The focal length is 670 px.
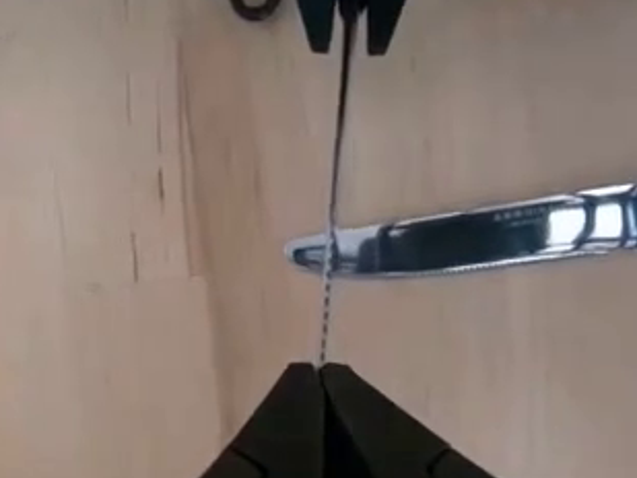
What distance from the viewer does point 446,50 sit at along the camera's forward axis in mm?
178

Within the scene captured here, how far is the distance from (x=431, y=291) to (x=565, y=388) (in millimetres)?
42

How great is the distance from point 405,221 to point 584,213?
0.143ft

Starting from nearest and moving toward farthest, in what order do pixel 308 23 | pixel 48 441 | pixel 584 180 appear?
pixel 308 23 → pixel 584 180 → pixel 48 441

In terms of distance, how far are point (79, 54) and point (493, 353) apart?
143 mm

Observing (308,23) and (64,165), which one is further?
(64,165)

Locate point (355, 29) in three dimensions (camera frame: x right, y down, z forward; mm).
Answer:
(9, -53, 175)

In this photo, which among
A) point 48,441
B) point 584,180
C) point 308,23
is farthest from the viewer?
point 48,441

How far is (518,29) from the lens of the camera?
176 millimetres

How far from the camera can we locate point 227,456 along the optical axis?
71mm

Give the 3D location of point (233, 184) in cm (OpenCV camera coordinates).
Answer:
(-2.4, -1.5, 18.6)

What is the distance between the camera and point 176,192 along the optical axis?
18.8 centimetres

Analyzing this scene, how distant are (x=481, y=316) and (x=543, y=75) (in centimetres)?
6.3

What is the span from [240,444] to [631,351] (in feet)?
0.43

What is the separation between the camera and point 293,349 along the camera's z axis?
0.604 feet

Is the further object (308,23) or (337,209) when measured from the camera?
(337,209)

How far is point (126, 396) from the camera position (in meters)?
0.19

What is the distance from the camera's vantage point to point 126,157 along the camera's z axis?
0.623ft

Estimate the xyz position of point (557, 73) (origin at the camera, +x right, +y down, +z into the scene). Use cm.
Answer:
(5.9, -4.1, 17.5)

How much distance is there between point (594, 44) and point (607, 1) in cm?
1.1

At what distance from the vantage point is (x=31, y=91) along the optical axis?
7.63 inches

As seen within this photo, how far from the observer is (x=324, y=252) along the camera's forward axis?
182 millimetres
